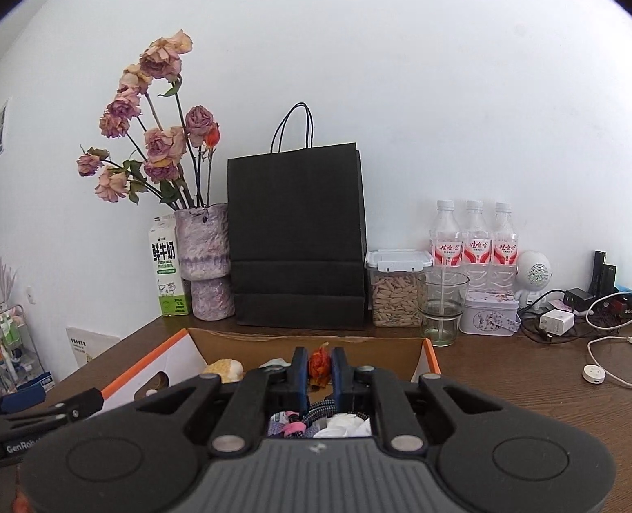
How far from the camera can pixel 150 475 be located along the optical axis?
0.124 ft

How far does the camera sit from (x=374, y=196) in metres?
0.606

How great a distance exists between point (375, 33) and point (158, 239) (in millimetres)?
675

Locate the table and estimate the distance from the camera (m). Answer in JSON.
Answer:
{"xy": [502, 380], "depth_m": 0.332}

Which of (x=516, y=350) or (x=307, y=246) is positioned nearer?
(x=516, y=350)

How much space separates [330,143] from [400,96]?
0.182 metres

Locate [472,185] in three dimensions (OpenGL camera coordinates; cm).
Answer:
(31.8, 15.2, -55.2)

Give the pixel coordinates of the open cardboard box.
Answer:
[302, 342]

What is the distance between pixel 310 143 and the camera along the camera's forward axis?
609 mm

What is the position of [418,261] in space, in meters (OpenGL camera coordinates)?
(0.174, -0.006, -0.499)

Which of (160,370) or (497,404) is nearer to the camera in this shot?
(497,404)

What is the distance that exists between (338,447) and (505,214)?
23.95 inches

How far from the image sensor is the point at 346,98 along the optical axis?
0.578 meters

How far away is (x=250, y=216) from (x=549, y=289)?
0.660m

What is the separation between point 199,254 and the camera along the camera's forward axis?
582 millimetres

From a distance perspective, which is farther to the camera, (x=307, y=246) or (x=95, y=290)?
(x=95, y=290)

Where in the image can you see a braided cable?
(319, 410)

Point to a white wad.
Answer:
(347,425)

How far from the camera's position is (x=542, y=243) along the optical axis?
0.532 metres

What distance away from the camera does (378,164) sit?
1.942ft

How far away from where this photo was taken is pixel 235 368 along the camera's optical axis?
333 millimetres
